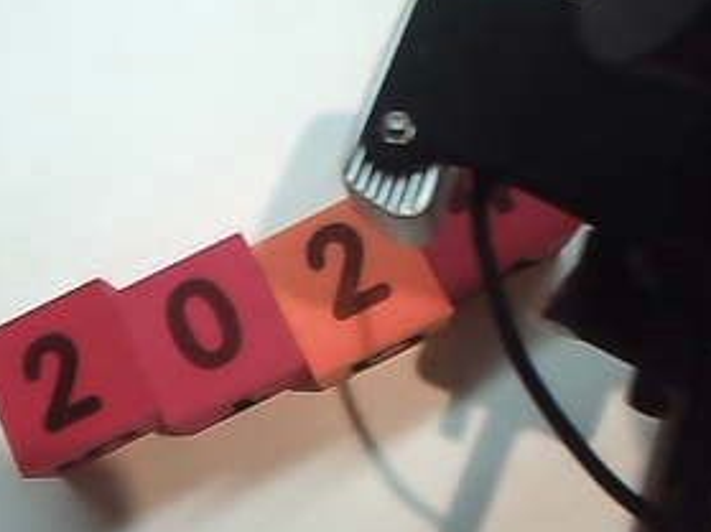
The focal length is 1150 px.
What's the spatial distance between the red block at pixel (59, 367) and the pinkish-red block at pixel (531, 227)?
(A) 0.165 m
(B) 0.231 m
(A) 0.165 m
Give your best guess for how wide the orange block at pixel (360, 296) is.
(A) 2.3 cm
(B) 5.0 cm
(B) 5.0 cm
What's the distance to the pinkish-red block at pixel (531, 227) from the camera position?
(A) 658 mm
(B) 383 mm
(B) 383 mm
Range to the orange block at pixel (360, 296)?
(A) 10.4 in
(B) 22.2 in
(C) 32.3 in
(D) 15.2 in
(D) 15.2 in
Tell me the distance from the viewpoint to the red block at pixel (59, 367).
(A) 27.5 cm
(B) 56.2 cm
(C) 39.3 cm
(C) 39.3 cm
